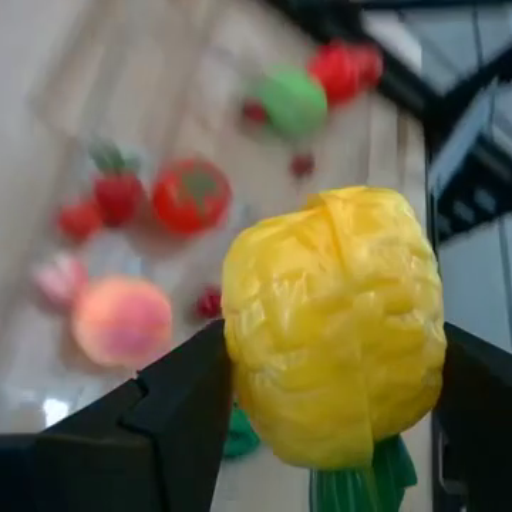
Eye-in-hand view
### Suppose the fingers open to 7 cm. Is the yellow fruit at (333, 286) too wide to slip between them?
no

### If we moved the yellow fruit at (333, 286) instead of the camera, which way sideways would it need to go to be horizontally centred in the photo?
left

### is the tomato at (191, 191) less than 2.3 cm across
no

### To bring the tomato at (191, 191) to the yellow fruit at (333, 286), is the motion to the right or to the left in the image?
right

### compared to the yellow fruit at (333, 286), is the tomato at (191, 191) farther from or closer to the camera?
farther

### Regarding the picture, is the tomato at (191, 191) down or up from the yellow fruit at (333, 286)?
up

